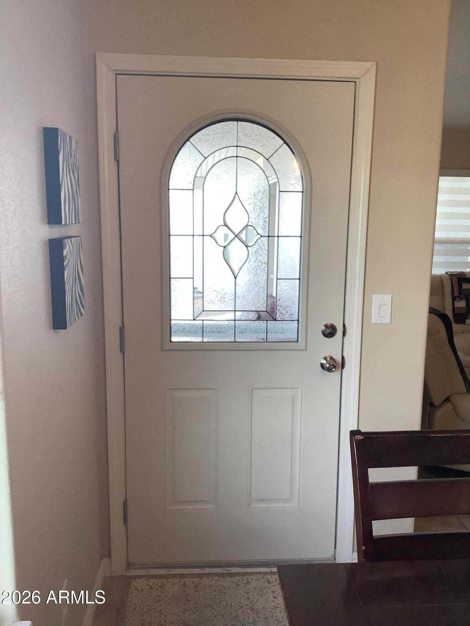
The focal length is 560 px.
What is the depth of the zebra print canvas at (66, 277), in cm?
172.5
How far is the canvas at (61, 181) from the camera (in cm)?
167.5
